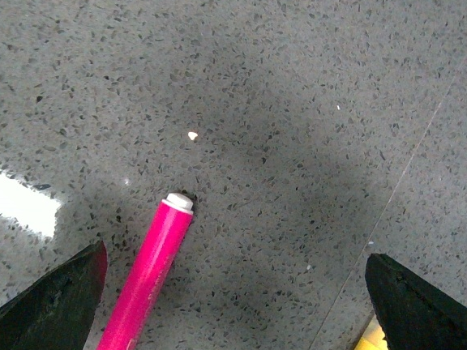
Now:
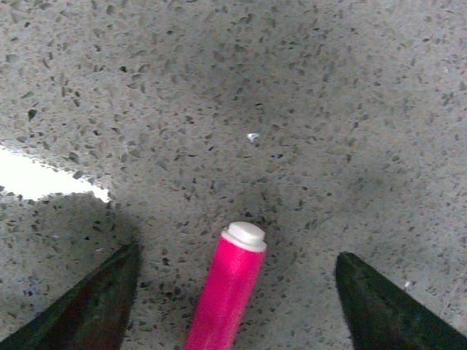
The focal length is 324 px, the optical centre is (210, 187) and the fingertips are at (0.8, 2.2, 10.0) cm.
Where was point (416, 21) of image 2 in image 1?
[315, 72]
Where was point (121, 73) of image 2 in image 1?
[104, 79]
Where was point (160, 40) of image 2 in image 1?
[134, 62]
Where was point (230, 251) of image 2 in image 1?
[167, 214]
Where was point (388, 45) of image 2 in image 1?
[295, 85]
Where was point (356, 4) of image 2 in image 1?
[272, 55]
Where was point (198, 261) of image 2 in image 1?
[143, 221]
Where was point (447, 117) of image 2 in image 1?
[339, 140]
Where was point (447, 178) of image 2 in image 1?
[340, 186]
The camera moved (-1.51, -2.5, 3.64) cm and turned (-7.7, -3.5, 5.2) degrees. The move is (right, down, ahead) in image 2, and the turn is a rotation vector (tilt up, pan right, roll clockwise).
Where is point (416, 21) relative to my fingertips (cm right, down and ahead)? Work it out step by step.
Match in image 1: (315, 72)
Lens distortion: small
Without the rotation = (315, 72) rotated by (7.7, 3.5, -5.2) degrees = (331, 6)
Disparity in x = 331 - 416 = -85 px
Pixels from centre = 331 - 210 = 121 px
Depth = (focal length × move right - pixels from centre × move ahead) / disparity = (324 × (-1.51) - 121 × 3.64) / (-85) = (-489.24 - 440.44) / (-85) = -929.68 / (-85) = 10.9 cm
Right of the camera = (x - centre x) × depth / focal length = (416 - 210) × 10.9 / 324 = 6.9 cm
Down from the camera = (y - centre y) × depth / focal length = (21 - 187) × 10.9 / 324 = -5.6 cm
Offset = (right, down, depth) - fingertips = (6.9, -5.6, 10.9) - (0.8, 2.2, 10.0) = (6.1, -7.8, 0.9) cm
Between the fingers? no
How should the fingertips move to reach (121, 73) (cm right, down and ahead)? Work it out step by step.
Match in image 1: (104, 79)
Lens distortion: small
Without the rotation = (104, 79) rotated by (7.7, 3.5, -5.2) degrees = (109, 41)
Disparity in y = 41 - 73 = -32 px
Pixels from centre = 41 - 187 = -146 px
Depth = (focal length × move down - pixels from centre × move ahead) / disparity = (324 × (-2.5) - (-146) × 3.64) / (-32) = (-810 - (-531.44)) / (-32) = -278.56 / (-32) = 8.7 cm
Right of the camera = (x - centre x) × depth / focal length = (121 - 210) × 8.7 / 324 = -2.4 cm
Down from the camera = (y - centre y) × depth / focal length = (73 - 187) × 8.7 / 324 = -3.1 cm
Offset = (right, down, depth) - fingertips = (-2.4, -3.1, 8.7) - (0.8, 2.2, 10.0) = (-3.2, -5.3, -1.3) cm
Between the fingers? no
